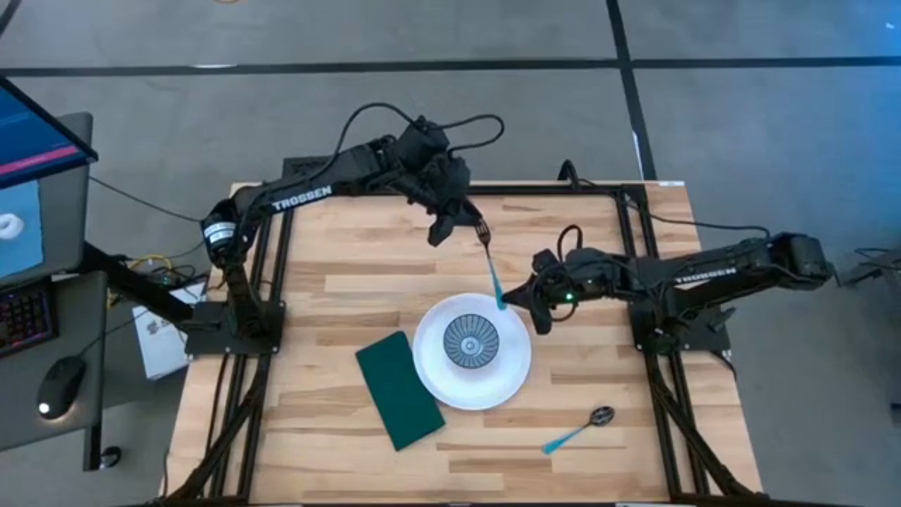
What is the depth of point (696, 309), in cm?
87.6
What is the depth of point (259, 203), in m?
0.669
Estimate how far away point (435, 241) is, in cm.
77.9
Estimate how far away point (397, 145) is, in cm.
73.0
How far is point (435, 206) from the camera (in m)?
0.803
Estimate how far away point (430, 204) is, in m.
0.801
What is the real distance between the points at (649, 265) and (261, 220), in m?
0.645
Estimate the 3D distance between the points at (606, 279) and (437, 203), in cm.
32.2
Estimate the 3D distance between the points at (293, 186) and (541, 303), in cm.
45.8
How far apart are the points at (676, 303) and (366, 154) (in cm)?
65.5
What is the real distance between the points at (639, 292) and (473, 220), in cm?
31.9
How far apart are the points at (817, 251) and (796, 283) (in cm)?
6.0
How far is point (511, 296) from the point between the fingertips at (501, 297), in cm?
3.0
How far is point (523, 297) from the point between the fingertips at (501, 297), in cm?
4.9
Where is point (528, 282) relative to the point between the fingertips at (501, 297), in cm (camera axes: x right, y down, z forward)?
4.9, -3.3, -2.5
